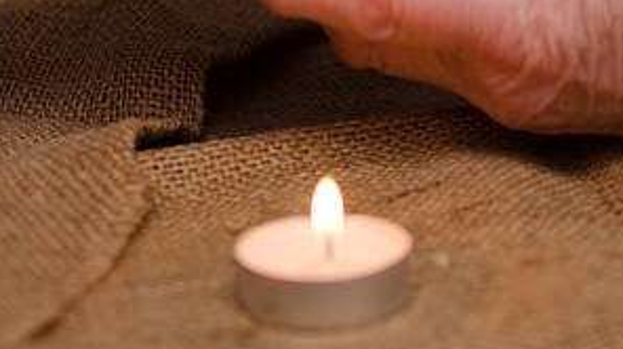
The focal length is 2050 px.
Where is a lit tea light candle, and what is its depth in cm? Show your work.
Location: (323, 265)
Endpoints: (238, 276), (409, 257)
Apparent size = sqrt((409 - 238)^2 + (276 - 257)^2) = 172 px
True size: about 3.8 cm
Distance from the camera = focal length * true size / apparent size = 2050 * 3.8 / 172 = 45.3 cm
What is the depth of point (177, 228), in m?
0.499
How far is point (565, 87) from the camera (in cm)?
51.9
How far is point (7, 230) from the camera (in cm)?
48.0
